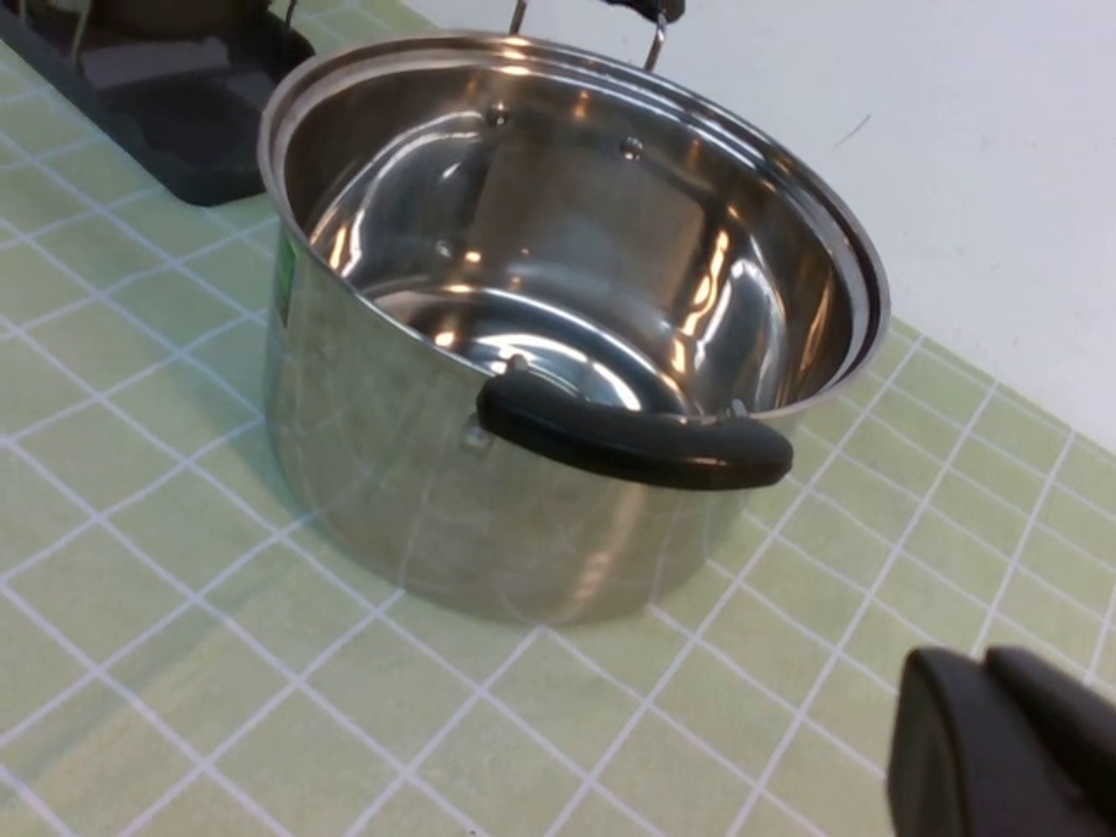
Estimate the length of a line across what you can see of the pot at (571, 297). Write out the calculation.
Physical span ≈ 22.8 cm
Edge pixels: (268, 365), (881, 268)
Span in pixels = √((881 - 268)² + (365 - 268)²) = 621 px
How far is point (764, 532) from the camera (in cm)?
47.6
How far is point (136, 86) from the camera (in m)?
0.562
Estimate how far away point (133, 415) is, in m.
0.416
